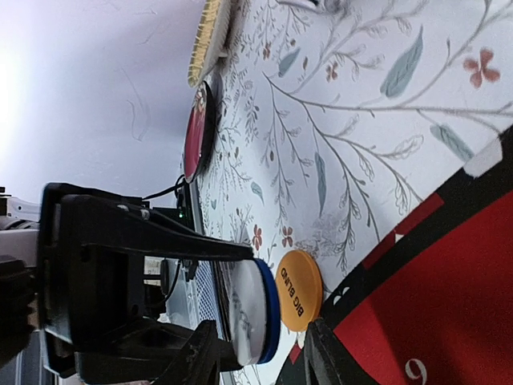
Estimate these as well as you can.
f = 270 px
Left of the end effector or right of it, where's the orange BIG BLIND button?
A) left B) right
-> B)
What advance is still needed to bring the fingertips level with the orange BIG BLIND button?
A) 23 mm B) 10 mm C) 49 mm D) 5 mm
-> C)
